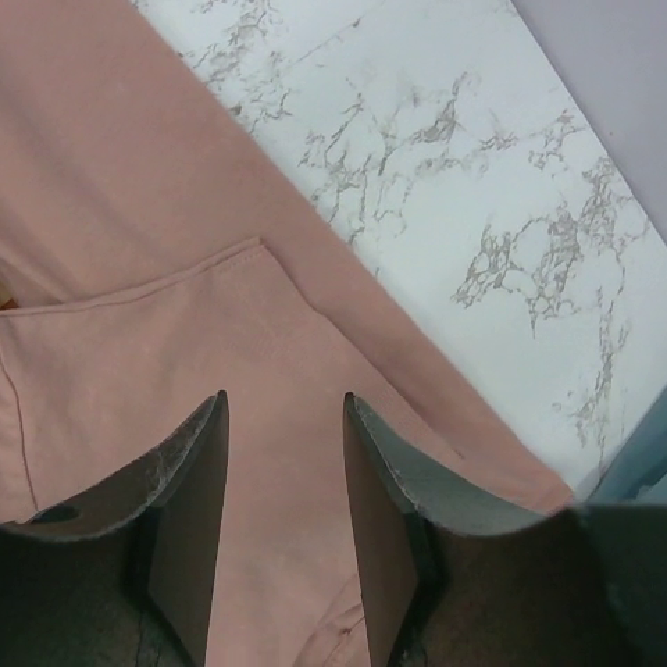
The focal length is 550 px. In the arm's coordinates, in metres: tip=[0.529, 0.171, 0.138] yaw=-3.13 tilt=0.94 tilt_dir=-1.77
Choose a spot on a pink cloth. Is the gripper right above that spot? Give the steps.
Pink cloth: pixel (173, 274)
Where the gripper would land: (219, 389)
Error right in the image ≈ -0.022 m
Error up in the image ≈ 0.055 m
Image right, in the arm's axes = (cos(yaw), sin(yaw)) = (cos(-3.13), sin(-3.13)) = (-1.000, -0.012)
Image up, in the arm's axes = (-sin(yaw), cos(yaw)) = (0.012, -1.000)
Move = error right * image right + error up * image up = -0.022 * (-1.000, -0.012) + 0.055 * (0.012, -1.000) = (0.023, -0.055) m
Target = tip + move = (0.529, 0.171) + (0.023, -0.055) = (0.552, 0.116) m
Distance to move = sqrt(0.023^2 + (-0.055)^2) = 0.060 m
Lined up (within 0.02 m)? 0.060 >= 0.02, so no
